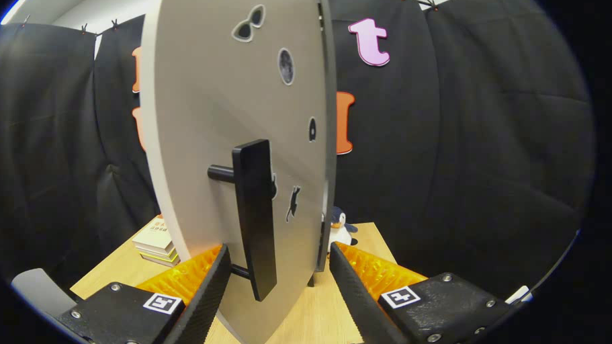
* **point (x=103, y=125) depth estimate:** 72.8 cm.
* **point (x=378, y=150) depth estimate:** 93.5 cm.
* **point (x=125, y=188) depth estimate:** 84.9 cm.
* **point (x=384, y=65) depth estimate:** 81.5 cm.
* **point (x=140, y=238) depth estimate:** 57.3 cm.
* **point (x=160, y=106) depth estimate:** 8.7 cm.
